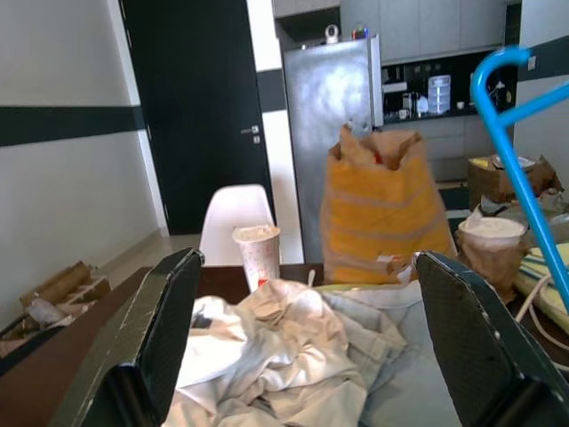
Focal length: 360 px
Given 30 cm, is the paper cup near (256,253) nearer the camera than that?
No
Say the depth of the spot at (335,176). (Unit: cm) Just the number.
45.4
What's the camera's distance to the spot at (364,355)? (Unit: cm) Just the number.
38.2
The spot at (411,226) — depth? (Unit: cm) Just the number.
42.8
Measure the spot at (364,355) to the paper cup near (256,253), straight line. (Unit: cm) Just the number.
29.9
